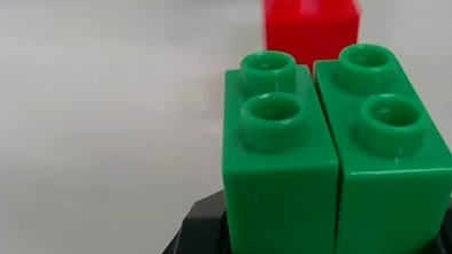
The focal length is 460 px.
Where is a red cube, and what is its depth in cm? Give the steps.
Location: (312, 10)
Endpoints: (265, 18), (359, 13)
Apparent size = √((359 − 265)² + (18 − 13)²) = 94 px
True size ≈ 3.1 cm
Distance = focal length × true size / apparent size = 460 × 3.1 / 94 = 15.2 cm
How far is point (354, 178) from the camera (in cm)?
6.4
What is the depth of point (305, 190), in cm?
6.6
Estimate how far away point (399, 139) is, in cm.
6.5
